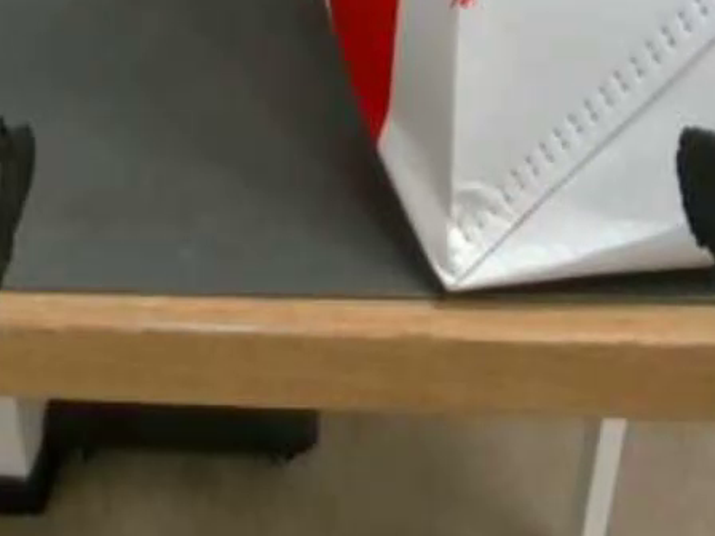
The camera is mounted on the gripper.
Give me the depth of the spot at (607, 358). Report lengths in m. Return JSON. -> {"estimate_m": 0.28}
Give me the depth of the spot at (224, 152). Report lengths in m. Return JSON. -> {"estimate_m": 0.33}
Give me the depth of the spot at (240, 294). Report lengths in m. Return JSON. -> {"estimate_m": 0.27}
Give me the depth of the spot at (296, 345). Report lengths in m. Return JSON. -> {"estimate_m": 0.27}
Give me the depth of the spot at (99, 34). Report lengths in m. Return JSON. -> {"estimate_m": 0.41}
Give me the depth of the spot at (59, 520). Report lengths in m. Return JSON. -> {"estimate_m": 1.19}
